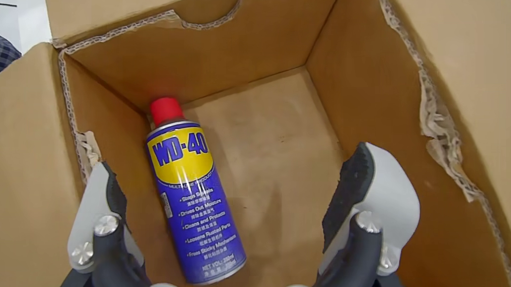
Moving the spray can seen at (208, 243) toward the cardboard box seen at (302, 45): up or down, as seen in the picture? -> Up.
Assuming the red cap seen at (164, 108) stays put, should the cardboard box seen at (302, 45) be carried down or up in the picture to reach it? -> Down.
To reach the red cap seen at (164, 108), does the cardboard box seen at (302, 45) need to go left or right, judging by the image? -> Left.
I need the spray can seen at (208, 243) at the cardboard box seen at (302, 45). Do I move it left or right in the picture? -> Right.
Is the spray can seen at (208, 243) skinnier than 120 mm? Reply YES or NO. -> YES.
